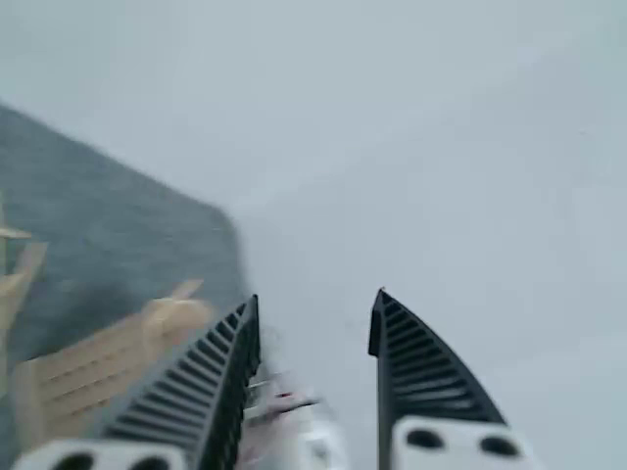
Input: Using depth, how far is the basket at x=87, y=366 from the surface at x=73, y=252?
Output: 15.3cm
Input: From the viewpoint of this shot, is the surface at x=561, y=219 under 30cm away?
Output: Nope
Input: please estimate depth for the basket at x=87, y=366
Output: 40.9cm
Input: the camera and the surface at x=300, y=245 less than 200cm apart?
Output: Yep
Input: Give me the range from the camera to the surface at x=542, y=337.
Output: 61.1cm
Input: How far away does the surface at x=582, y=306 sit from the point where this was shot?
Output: 58.8cm
